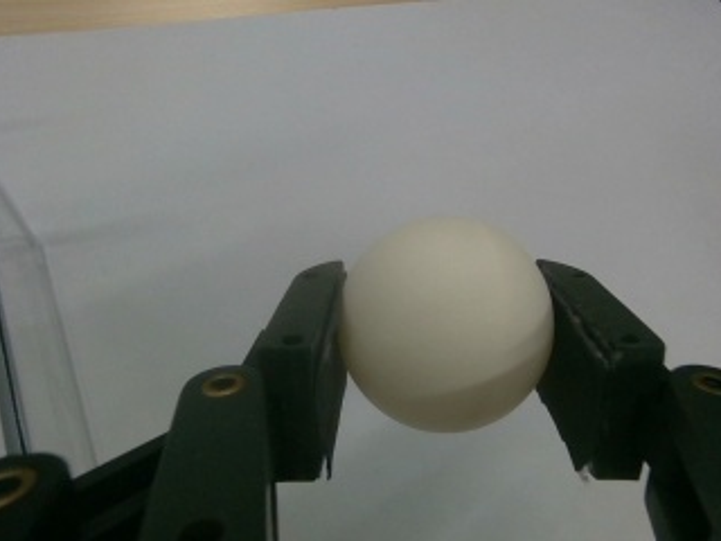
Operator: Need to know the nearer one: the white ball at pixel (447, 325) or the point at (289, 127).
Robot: the white ball at pixel (447, 325)
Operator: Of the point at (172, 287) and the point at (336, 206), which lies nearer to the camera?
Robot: the point at (172, 287)
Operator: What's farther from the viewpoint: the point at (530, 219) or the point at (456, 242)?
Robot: the point at (530, 219)
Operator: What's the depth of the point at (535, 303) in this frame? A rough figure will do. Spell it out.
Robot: seven centimetres
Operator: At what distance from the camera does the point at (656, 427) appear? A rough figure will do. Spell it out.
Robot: six centimetres
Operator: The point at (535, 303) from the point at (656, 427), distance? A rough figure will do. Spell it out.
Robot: two centimetres
